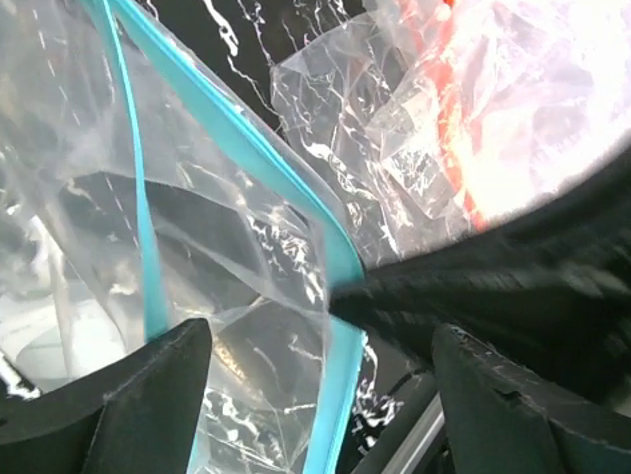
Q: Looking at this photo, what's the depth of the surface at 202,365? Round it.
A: ~14 cm.
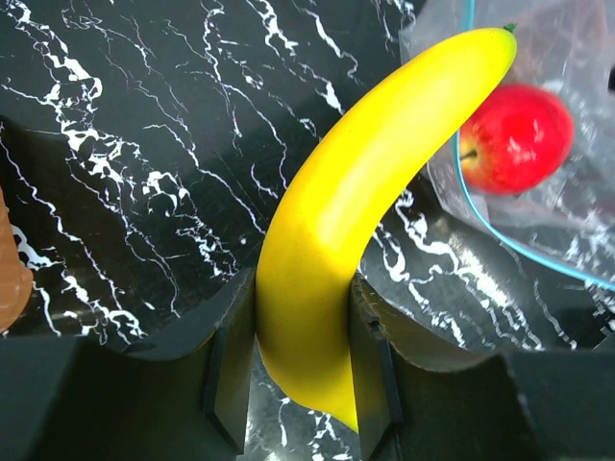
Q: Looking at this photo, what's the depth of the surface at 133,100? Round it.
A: ~36 cm.
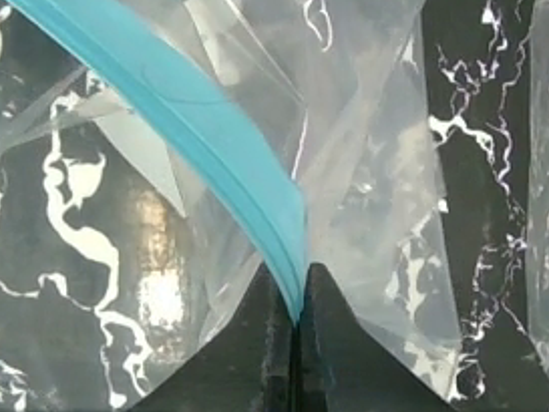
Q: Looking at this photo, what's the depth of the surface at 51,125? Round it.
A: ~29 cm.
